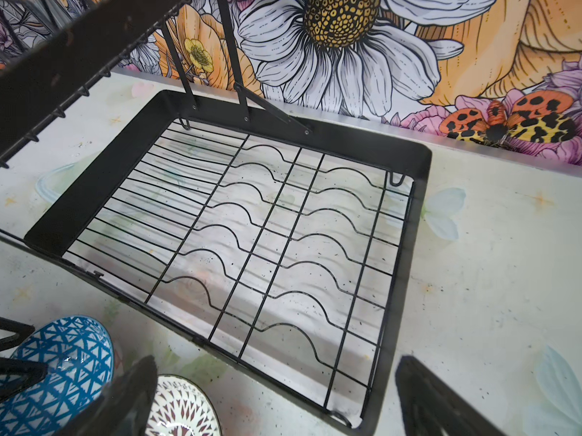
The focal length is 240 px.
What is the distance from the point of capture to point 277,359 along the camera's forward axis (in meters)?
0.253

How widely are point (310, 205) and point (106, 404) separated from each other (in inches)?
10.79

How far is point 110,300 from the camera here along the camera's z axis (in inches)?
11.66

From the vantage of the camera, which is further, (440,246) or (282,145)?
(282,145)

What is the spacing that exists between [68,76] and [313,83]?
395 millimetres

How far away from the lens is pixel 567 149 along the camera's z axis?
37.0 centimetres

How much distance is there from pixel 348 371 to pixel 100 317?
301 millimetres

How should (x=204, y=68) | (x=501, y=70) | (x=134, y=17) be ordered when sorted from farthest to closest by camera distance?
1. (x=204, y=68)
2. (x=501, y=70)
3. (x=134, y=17)

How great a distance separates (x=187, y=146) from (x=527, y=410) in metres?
0.510

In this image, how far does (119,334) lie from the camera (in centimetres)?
27.5

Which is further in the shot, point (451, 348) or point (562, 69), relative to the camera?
point (562, 69)

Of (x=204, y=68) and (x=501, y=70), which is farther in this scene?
(x=204, y=68)

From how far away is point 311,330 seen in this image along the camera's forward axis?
263 mm

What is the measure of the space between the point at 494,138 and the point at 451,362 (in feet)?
1.062

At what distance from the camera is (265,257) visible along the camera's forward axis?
29.7 cm

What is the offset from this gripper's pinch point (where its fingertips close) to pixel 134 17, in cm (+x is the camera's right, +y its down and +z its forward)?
(-7.3, -15.1, 3.4)

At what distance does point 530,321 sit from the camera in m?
0.264

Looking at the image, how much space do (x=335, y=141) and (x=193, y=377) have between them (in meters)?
0.317

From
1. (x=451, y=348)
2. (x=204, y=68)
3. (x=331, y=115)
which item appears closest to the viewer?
(x=451, y=348)

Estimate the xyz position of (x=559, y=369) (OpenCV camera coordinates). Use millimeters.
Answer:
(257, 136, 243)

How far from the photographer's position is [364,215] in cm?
30.8

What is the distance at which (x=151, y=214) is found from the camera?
1.141ft

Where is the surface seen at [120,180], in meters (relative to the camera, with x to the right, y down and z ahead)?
(-0.261, -0.053, 0.362)

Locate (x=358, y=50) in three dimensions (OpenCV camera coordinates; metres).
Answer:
(0.096, -0.227, 0.374)

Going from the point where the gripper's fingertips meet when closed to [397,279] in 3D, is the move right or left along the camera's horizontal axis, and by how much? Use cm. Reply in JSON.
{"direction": "right", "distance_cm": 11.3}

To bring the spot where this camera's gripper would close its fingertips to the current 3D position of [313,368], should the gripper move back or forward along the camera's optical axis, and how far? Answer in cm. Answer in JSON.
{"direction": "forward", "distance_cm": 15.6}

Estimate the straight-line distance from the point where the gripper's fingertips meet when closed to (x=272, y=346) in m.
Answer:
0.184
